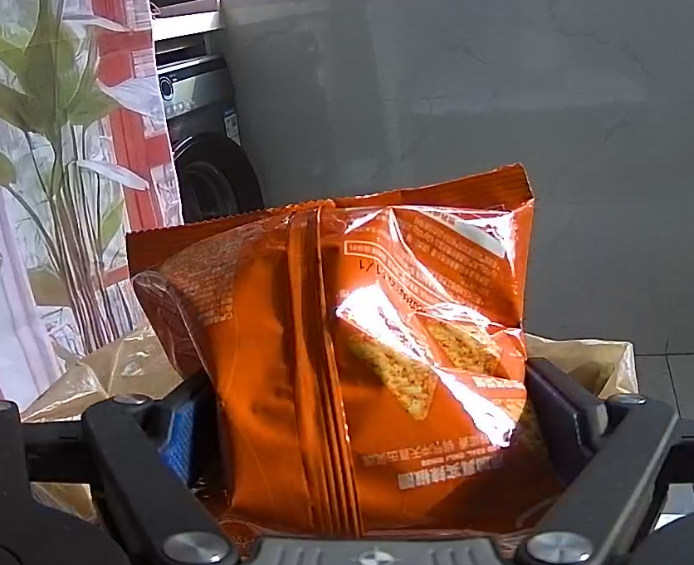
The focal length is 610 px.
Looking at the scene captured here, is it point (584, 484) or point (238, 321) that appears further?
point (238, 321)

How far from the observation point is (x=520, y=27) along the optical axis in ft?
4.06

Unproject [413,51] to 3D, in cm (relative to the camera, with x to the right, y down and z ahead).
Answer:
(15.1, -52.6, 133.9)

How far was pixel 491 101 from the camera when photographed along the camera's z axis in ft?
4.38

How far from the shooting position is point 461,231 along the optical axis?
0.12m

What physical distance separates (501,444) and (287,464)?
3.7 cm

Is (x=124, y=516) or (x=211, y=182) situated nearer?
(x=124, y=516)

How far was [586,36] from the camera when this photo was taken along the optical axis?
120.0 cm

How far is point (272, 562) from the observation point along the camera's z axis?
0.06 metres

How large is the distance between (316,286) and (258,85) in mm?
1488

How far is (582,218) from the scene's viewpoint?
4.543ft

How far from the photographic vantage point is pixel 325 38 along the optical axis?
1394 millimetres

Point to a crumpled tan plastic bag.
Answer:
[581,363]

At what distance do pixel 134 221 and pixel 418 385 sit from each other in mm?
792

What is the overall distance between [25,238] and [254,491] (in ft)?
2.22

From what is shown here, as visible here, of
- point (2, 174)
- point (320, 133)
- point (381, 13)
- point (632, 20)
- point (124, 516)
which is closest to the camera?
point (124, 516)

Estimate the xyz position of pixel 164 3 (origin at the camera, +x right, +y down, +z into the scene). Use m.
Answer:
(-0.513, -0.754, 1.532)

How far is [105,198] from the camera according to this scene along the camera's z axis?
77.3cm
